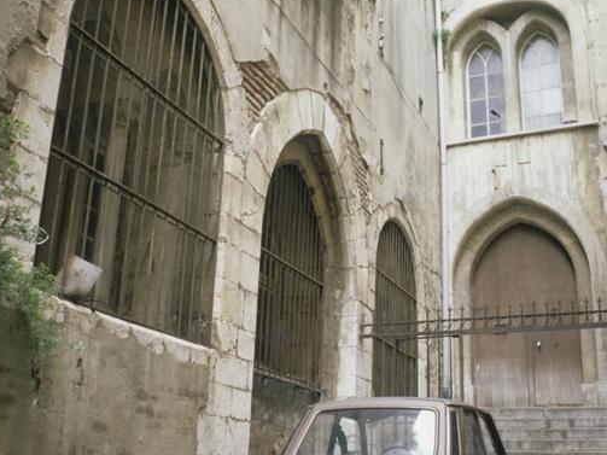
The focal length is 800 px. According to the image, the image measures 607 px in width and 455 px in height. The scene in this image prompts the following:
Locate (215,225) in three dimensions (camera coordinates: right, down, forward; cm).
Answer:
(-81, -2, 737)

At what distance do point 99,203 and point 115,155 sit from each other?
489 millimetres

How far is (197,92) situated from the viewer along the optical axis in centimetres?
740

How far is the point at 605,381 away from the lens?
13.3 m

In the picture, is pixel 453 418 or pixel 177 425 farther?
pixel 177 425

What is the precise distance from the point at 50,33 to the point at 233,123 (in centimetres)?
258

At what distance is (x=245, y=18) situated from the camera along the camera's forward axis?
8.19 meters

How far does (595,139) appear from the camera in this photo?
1466 cm

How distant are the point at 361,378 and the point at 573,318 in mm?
5865

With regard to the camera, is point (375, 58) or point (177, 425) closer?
point (177, 425)

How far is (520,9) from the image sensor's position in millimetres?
16266

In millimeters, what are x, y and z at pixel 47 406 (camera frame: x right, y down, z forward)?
(-1600, 1117, 4975)

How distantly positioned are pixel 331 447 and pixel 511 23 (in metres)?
13.2

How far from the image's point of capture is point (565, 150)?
1487 centimetres

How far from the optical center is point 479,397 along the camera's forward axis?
1451 cm

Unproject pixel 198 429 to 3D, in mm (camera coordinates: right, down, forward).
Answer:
(-870, 1669, 6590)

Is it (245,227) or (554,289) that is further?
(554,289)

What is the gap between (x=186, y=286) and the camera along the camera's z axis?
22.8ft

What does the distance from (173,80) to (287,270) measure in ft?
9.54

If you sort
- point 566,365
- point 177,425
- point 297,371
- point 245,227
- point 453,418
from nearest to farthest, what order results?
point 453,418 → point 177,425 → point 245,227 → point 297,371 → point 566,365

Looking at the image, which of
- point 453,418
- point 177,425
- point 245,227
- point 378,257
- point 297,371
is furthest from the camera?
point 378,257

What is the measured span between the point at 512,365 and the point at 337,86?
6907 mm

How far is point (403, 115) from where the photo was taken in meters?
13.0
